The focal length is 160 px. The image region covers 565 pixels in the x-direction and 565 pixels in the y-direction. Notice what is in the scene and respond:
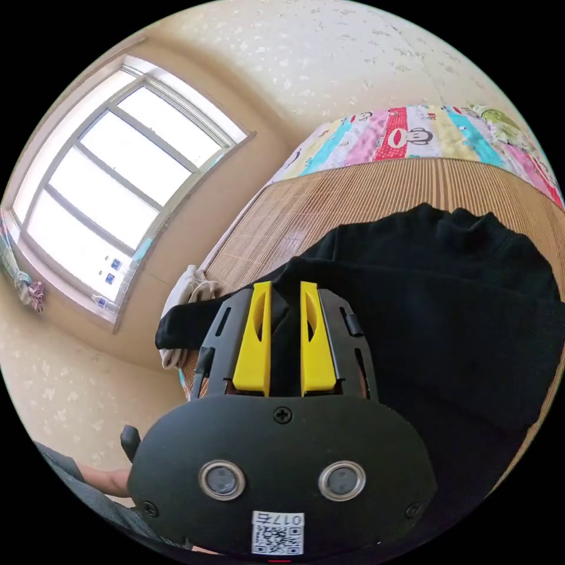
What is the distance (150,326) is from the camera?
3.716ft

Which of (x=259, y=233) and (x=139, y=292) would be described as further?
(x=139, y=292)

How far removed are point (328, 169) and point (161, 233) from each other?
4.105 ft

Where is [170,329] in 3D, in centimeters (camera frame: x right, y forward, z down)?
(-38.1, 46.6, 14.0)

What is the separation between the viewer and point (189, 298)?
516mm

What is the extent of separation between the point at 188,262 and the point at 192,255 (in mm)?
64

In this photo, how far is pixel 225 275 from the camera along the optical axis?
2.111 ft

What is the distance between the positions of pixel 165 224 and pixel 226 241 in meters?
0.721

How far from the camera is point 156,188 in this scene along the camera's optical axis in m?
1.061

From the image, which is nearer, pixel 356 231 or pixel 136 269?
pixel 356 231

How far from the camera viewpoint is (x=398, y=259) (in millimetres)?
241

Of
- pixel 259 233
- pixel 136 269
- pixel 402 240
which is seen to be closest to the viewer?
pixel 402 240

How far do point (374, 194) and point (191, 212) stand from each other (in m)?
1.302

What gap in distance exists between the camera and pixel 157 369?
1.243 metres

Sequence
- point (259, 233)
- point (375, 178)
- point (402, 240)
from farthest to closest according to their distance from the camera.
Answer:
point (259, 233)
point (375, 178)
point (402, 240)

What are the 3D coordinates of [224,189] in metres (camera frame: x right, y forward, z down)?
(-0.509, 1.215, -0.849)

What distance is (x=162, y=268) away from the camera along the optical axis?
1107mm

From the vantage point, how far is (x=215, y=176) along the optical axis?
1.153 metres

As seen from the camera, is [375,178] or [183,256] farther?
[183,256]

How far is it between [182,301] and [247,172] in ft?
4.377

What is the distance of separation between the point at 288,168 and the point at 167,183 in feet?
3.776

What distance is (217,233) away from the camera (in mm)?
1269

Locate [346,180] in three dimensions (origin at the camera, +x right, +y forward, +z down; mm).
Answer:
(219, 475, -373)
